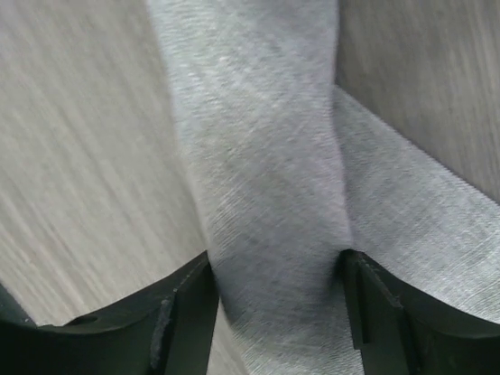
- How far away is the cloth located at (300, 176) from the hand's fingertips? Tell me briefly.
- Looks like 3.9cm.
